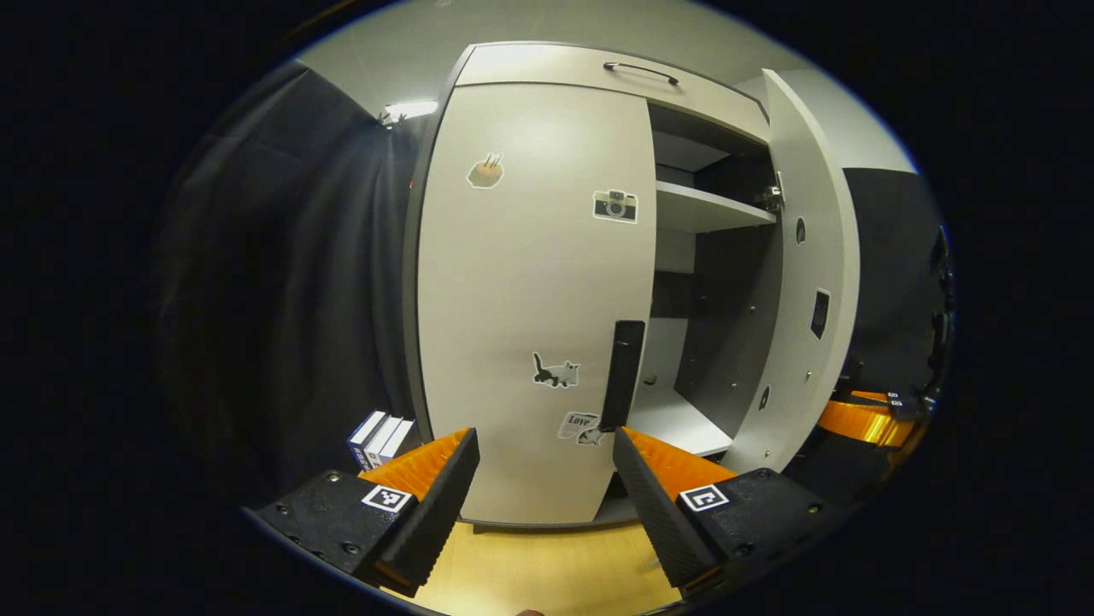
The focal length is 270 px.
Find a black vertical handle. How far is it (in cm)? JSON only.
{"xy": [628, 328], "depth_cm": 24.9}
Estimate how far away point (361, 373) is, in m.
0.715
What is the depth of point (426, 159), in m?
0.232
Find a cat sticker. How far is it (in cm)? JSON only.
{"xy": [556, 377], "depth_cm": 29.1}
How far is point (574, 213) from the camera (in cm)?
26.0
